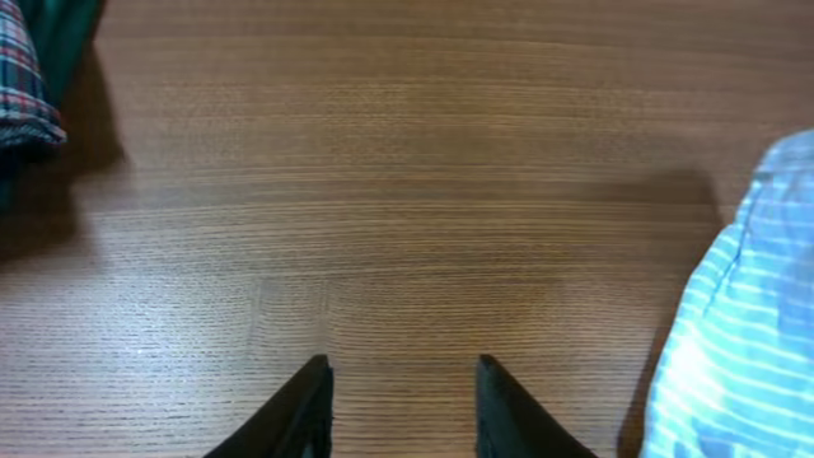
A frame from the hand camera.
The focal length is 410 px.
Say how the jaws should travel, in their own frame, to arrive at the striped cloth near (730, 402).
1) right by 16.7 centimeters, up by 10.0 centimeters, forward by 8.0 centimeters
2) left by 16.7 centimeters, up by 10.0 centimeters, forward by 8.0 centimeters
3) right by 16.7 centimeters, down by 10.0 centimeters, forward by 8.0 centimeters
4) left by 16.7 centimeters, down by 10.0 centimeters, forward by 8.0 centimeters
3

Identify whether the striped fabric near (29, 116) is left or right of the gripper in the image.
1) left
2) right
1

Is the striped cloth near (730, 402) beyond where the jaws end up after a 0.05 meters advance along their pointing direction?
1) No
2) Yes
2

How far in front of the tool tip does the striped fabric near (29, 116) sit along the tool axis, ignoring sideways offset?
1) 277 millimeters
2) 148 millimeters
2

